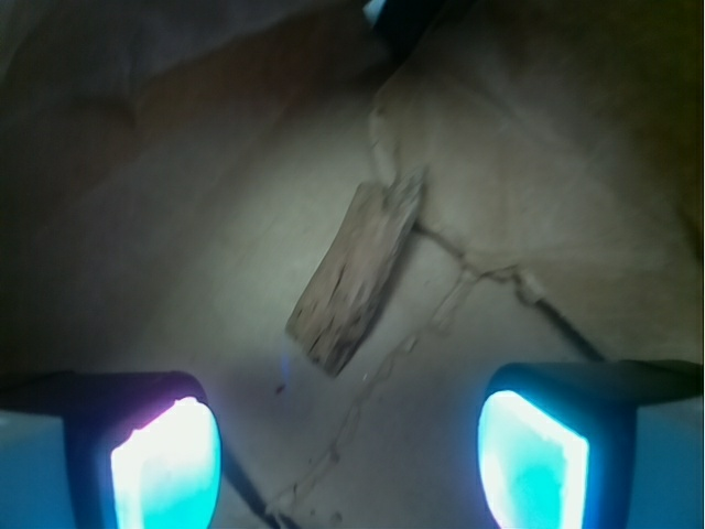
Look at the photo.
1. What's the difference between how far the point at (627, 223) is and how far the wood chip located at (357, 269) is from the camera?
21 millimetres
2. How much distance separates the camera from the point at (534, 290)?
122 millimetres
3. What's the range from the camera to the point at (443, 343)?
121 millimetres
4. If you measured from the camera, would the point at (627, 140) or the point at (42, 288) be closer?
The point at (42, 288)
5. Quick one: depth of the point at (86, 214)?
102 millimetres
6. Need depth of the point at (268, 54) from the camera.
119 millimetres
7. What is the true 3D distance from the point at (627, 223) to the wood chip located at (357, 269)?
104 millimetres
